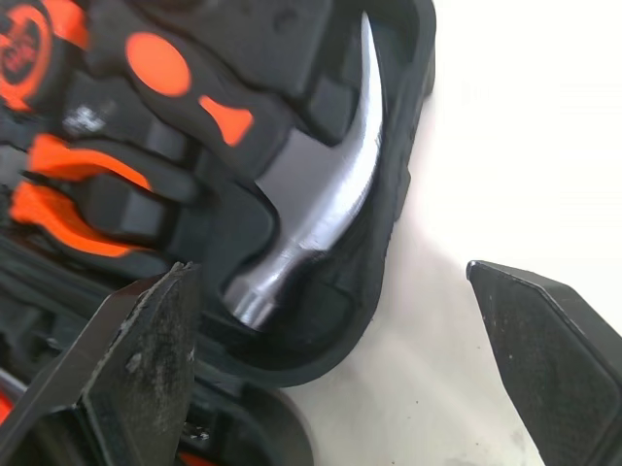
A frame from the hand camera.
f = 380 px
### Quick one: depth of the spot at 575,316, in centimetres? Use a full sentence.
The range from the camera to the spot at 575,316 is 6 cm.

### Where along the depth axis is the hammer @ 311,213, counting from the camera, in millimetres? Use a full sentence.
From the lens, the hammer @ 311,213 is about 126 mm away.

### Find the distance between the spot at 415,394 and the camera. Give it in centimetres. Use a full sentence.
From where the picture was taken, the spot at 415,394 is about 13 cm away.

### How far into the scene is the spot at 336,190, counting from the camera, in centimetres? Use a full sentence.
In camera coordinates, the spot at 336,190 has a depth of 12 cm.

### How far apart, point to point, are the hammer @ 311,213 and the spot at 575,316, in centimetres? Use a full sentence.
The Euclidean distance from the hammer @ 311,213 to the spot at 575,316 measures 8 cm.

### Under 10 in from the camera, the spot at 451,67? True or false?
true

